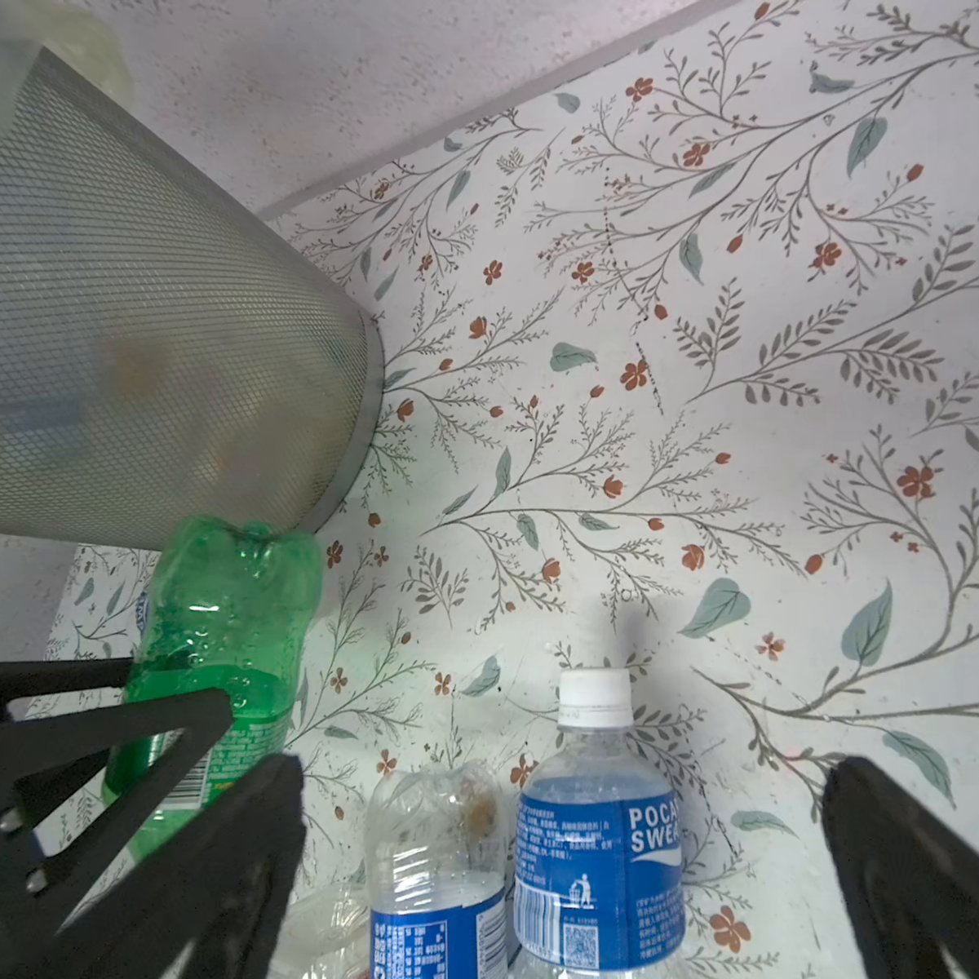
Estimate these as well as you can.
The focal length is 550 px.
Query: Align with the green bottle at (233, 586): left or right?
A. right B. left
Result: B. left
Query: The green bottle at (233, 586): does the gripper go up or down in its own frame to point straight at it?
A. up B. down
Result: B. down
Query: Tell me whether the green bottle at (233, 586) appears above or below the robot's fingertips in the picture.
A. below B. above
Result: B. above
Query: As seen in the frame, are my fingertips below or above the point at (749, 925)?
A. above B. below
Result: A. above
